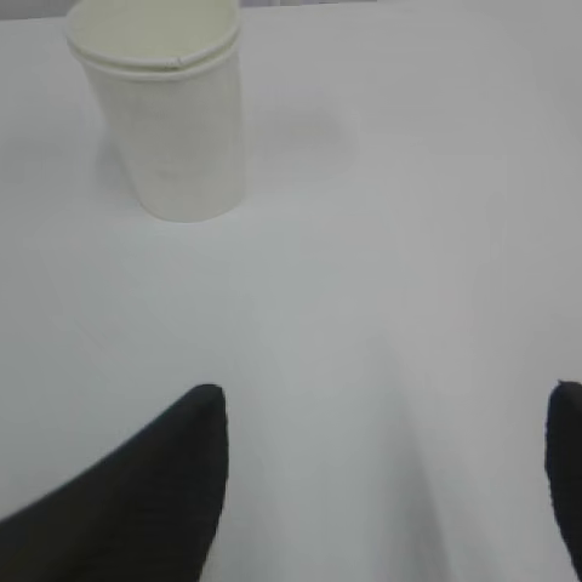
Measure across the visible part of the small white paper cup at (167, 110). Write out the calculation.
Physical size ≈ 5.7 cm
Opposite edges: (102, 112), (241, 108)
Size in pixels = √((241 − 102)² + (112 − 108)²) = 139 px
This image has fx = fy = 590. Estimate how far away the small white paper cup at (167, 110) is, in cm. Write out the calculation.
Distance = focal length × physical size / size in pixels = 590 × 5.7 / 139 = 24.2 cm
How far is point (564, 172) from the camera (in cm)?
32.5
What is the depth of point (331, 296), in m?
0.259
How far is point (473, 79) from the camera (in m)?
0.393
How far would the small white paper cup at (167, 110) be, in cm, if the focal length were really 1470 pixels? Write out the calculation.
Distance = focal length × physical size / size in pixels = 1470 × 5.7 / 139 = 60.3 cm
